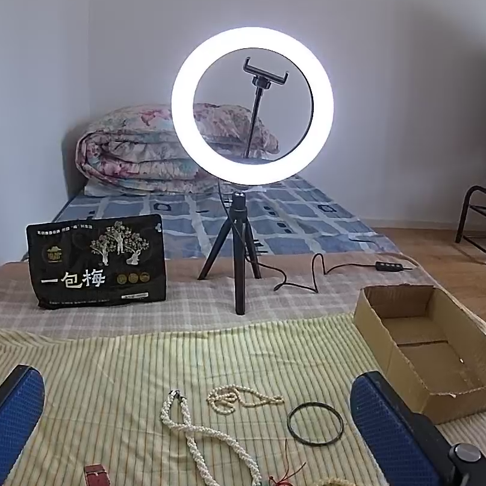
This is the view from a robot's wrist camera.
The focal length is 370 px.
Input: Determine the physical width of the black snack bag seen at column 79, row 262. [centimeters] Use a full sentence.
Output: The breadth of the black snack bag seen at column 79, row 262 is about 14.9cm.
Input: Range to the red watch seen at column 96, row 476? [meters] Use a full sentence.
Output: From the lens, the red watch seen at column 96, row 476 is about 0.283m away.
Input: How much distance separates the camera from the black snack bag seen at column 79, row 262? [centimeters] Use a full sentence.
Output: The black snack bag seen at column 79, row 262 lies at roughly 61.0cm from the camera.
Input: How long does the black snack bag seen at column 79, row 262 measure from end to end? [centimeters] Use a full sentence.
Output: Along its longest axis, the black snack bag seen at column 79, row 262 measures 23.5cm.
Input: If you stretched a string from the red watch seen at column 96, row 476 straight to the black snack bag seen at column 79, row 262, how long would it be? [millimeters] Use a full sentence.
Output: The real-world distance between the red watch seen at column 96, row 476 and the black snack bag seen at column 79, row 262 is approximately 395mm.
